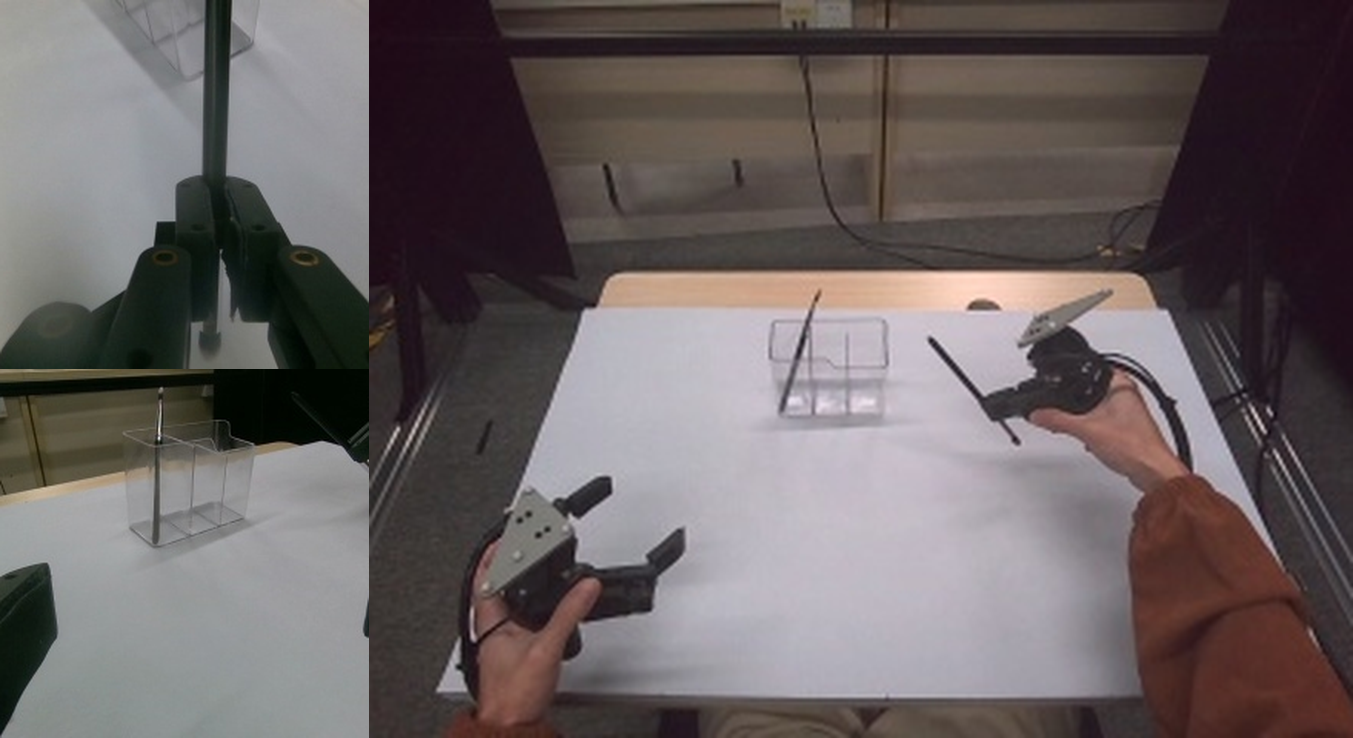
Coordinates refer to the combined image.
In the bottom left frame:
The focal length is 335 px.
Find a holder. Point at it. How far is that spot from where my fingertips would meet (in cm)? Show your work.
Where the fingertips would meet: at (206, 575), depth ~ 11.4 cm
Holder: at (196, 484), depth ~ 31.9 cm
Ahead = object depth - fingertip depth = 31.9 - 11.4 = 20.5 cm
Right of the fingertips ~ 0.8 cm
Down from the fingertips ~ -7.3 cm
Distance = sqrt(ahead**2 + right**2 + down**2) = sqrt(20.5**2 + 0.8**2 + (-7.3)**2) = 21.8 cm
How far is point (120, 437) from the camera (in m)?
1.617
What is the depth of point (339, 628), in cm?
24.6
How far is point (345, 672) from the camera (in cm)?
21.2
